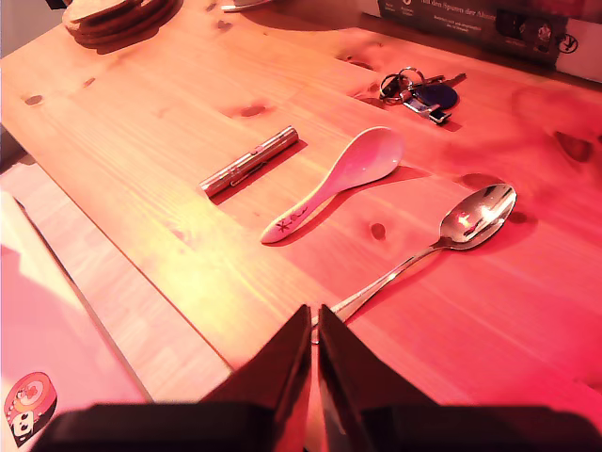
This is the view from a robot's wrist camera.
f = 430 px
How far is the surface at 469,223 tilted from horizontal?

18°

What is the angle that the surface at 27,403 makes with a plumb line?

88°

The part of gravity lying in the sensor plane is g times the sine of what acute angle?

39°

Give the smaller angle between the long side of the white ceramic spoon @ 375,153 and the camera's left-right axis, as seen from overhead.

30°

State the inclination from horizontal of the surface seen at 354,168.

61°

